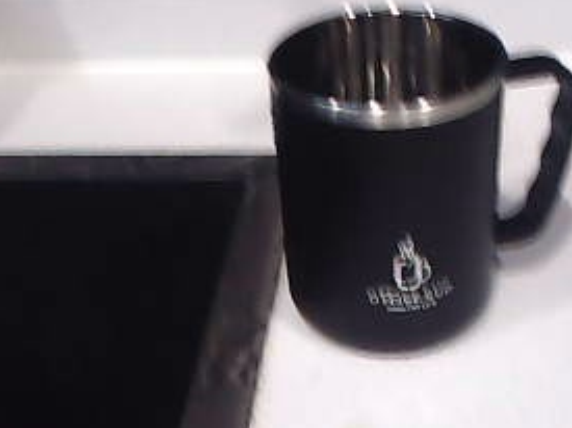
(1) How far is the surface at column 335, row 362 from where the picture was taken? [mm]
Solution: 367 mm
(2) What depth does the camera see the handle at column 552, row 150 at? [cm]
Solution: 36.7 cm
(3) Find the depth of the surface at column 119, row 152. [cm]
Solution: 51.0 cm
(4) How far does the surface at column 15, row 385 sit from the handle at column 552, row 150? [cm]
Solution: 35.9 cm
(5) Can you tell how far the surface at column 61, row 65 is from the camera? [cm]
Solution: 60.3 cm
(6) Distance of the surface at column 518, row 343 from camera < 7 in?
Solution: no
